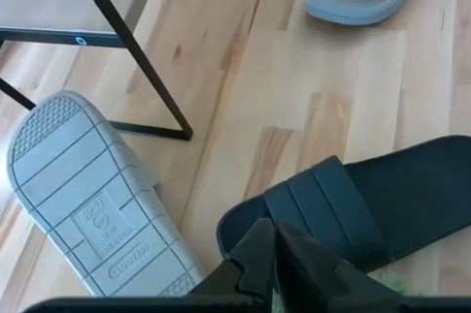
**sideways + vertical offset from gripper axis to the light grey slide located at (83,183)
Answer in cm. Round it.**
Left 15 cm / down 4 cm.

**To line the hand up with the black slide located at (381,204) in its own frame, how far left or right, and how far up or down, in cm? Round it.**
Right 10 cm / down 5 cm.

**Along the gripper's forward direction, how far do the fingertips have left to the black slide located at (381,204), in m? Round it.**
0.14 m.

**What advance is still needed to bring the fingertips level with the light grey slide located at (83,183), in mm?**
154 mm.

